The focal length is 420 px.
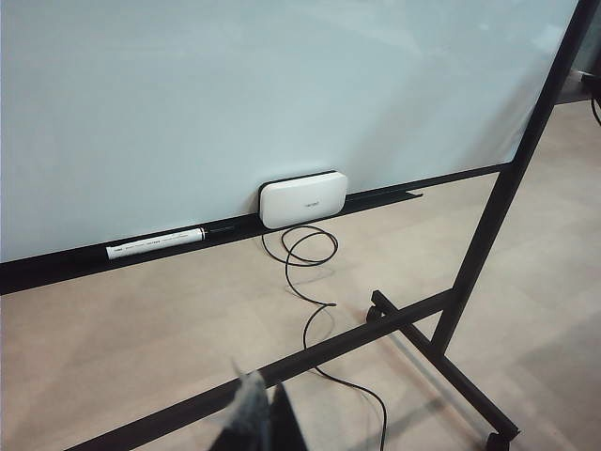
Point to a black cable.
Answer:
[290, 282]

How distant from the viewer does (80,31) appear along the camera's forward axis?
36.3 cm

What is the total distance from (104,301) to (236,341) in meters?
0.446

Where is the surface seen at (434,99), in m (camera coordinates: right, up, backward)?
(0.186, 0.189, -0.633)

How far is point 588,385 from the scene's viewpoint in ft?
4.105

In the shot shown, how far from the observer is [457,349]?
132.1 centimetres

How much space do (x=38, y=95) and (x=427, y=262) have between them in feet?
4.987

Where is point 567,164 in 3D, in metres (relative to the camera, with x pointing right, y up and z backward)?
(1.651, 0.394, -2.733)

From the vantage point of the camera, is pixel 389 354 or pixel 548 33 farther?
pixel 389 354

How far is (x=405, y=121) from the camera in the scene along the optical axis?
2.050 ft

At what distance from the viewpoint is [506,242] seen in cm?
187.4

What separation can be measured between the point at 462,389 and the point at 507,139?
66.0 centimetres

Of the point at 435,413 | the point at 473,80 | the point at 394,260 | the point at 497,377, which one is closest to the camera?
the point at 473,80

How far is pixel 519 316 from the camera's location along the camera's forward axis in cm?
147.6

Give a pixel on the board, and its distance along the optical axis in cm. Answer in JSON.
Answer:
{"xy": [235, 94], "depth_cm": 46.5}

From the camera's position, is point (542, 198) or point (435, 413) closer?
point (435, 413)

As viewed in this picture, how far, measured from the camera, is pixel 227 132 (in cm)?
48.5

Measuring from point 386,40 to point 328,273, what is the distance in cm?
110.7

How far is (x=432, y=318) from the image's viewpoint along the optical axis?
56.04 inches
